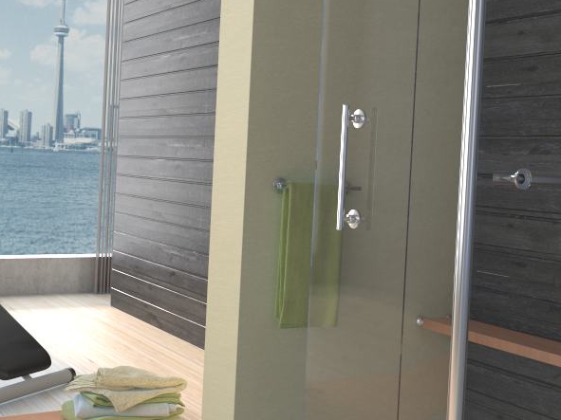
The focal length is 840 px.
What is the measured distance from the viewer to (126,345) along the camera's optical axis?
178 inches

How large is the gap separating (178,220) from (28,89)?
31.4m

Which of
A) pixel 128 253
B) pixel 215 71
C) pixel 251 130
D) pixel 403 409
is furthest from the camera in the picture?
pixel 128 253

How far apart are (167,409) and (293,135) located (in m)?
1.21

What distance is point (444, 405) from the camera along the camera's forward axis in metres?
1.77

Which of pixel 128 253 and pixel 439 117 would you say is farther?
pixel 128 253

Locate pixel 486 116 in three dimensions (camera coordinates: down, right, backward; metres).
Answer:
(-0.19, 0.42, -1.73)

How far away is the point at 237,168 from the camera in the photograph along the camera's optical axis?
245 centimetres

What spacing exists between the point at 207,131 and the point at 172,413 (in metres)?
1.80

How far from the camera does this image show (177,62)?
484 centimetres

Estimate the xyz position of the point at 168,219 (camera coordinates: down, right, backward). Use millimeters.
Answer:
(55, -654, -4901)

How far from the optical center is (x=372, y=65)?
1.98m

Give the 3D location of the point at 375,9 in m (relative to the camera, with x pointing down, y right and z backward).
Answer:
(-0.47, 0.22, -1.97)

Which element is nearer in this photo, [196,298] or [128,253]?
[196,298]

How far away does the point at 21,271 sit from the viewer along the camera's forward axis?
585cm

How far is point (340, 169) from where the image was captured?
1995mm

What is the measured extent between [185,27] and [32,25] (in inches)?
1241

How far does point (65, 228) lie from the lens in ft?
113

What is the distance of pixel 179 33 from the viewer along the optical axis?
4812 mm

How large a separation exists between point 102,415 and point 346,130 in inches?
63.8

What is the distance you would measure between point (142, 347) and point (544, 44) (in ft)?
10.4

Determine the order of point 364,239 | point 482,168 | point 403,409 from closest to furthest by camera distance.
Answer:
1. point 482,168
2. point 403,409
3. point 364,239

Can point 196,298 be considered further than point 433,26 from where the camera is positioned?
Yes
